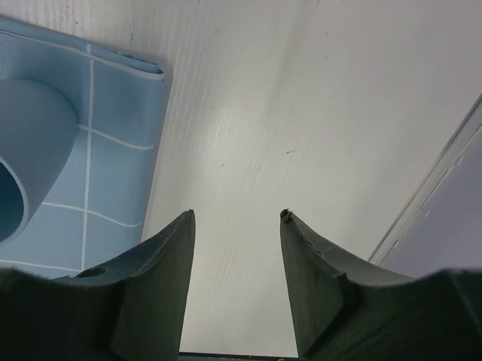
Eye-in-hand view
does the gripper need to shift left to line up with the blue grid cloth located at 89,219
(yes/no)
Yes.
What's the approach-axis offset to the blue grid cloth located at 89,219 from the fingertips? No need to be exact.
6 cm.
